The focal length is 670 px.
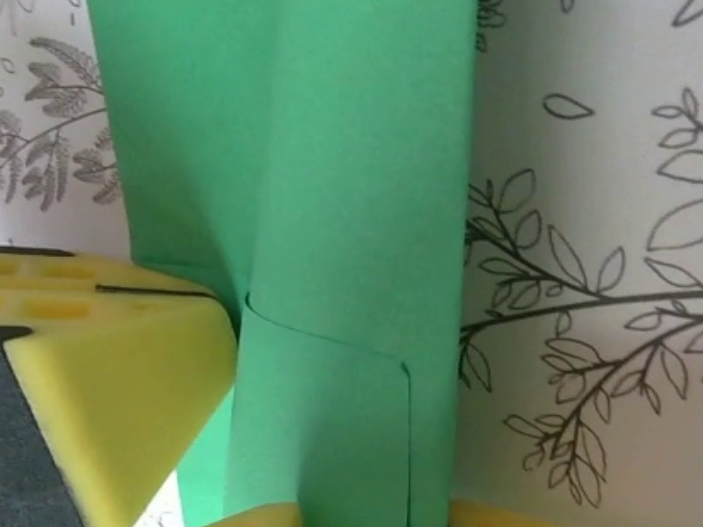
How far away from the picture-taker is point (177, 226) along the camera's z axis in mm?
122

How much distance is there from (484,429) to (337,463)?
2.1 centimetres

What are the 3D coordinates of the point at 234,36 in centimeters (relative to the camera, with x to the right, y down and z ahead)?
(-1.8, -3.4, 10.0)

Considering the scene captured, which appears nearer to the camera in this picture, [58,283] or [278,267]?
[278,267]

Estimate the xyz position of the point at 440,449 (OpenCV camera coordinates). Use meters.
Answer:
(0.010, 0.022, 0.077)

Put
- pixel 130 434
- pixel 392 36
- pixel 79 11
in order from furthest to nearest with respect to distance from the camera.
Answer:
pixel 79 11
pixel 130 434
pixel 392 36

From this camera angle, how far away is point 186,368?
0.108 metres

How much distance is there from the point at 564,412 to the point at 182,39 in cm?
8.0

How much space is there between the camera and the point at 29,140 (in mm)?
154

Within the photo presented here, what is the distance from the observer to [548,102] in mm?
74

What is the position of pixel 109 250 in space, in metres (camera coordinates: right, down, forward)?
(-0.052, -0.003, 0.145)

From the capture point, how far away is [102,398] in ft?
0.307

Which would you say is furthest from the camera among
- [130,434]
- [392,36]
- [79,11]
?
[79,11]

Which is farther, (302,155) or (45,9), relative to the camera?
(45,9)

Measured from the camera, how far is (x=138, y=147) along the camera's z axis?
123mm

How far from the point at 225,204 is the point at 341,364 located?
0.132ft

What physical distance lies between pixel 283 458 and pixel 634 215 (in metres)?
0.057

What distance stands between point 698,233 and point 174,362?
7.6 cm

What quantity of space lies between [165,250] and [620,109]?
8.7 centimetres

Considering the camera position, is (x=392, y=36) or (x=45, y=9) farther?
(x=45, y=9)

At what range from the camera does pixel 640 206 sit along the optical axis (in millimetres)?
71

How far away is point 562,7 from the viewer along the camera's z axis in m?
0.070

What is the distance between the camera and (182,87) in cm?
11.0
